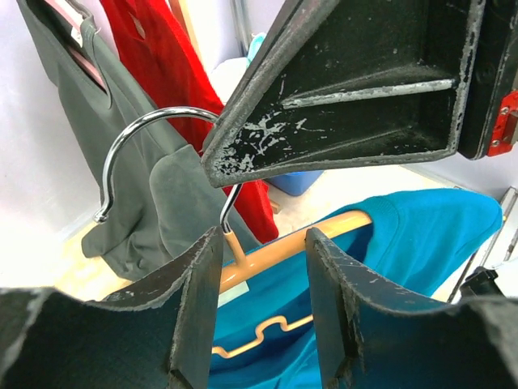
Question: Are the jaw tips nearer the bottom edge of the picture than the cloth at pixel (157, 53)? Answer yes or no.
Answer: Yes.

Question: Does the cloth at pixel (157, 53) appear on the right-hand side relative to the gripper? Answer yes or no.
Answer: no

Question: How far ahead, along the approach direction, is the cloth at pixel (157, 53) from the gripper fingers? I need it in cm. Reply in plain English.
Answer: The cloth at pixel (157, 53) lies ahead of the gripper tips, along the gripper axis, by 29.3 centimeters.

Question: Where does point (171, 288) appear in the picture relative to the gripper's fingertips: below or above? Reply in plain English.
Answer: In the picture, point (171, 288) is below the gripper's fingertips.

